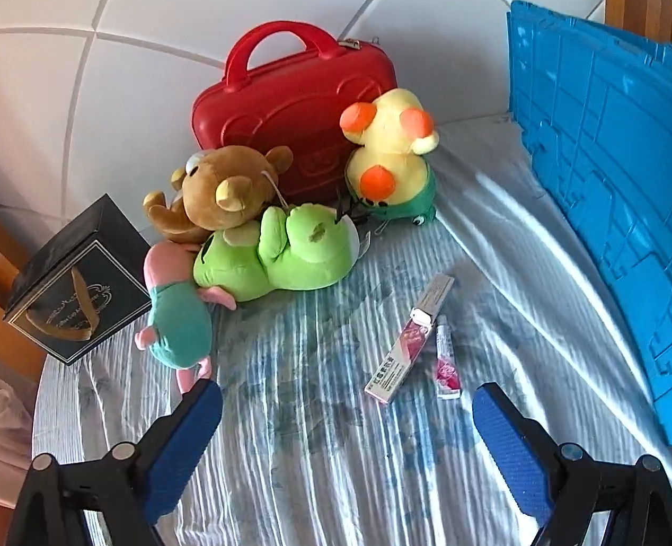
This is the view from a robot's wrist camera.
the slim pink-and-white box located at (409, 339) z distance from camera (millimetres) = 346
nearest to cam (the yellow duck located at (390, 146)|the brown bear plush located at (223, 193)) = brown bear plush
the small pink tube located at (446, 358) / the slim pink-and-white box located at (409, 339) distance (millimetres) = 46
estimated depth of the small pink tube located at (446, 358) (millimetres) = 332
depth to the black gift box located at (75, 283) (millimetres) = 359
3D distance between the green frog plush located at (282, 254) and the black gift box located at (75, 283) (millimetres) = 314
the brown bear plush located at (223, 193) distance from the surface at (203, 73) (millimetres) = 327
